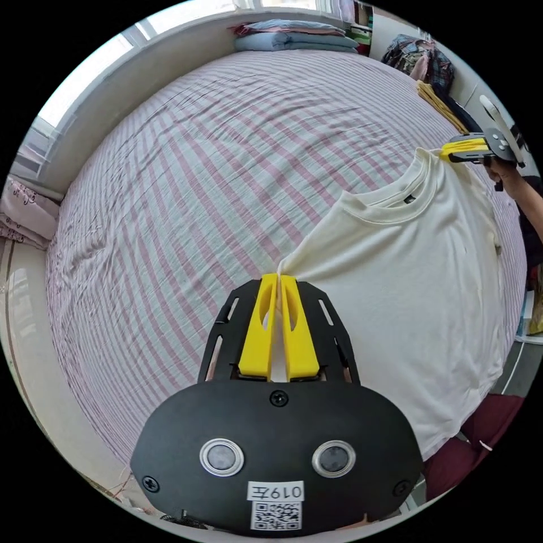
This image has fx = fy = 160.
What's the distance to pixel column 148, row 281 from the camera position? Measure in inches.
roughly 9.4 in
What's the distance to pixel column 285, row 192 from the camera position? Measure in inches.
roughly 9.1 in
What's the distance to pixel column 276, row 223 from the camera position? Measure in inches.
roughly 9.0 in
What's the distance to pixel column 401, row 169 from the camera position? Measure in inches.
roughly 8.1 in
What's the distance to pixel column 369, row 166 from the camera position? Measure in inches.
roughly 8.5 in
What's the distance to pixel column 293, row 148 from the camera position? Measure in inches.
roughly 9.1 in
